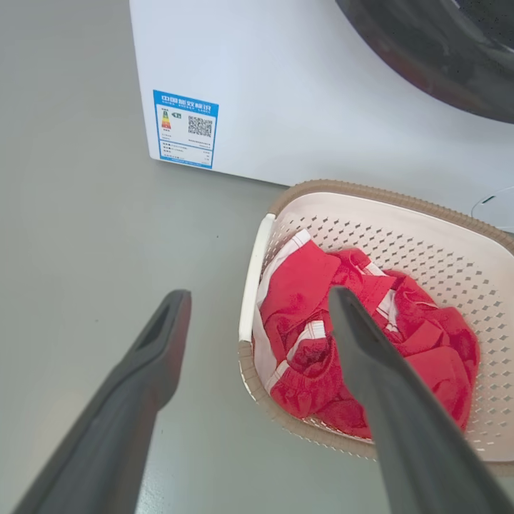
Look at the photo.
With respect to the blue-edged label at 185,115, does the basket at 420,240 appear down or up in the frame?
Down
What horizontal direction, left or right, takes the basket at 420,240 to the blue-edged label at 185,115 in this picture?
Left
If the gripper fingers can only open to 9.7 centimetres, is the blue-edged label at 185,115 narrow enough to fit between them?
Yes
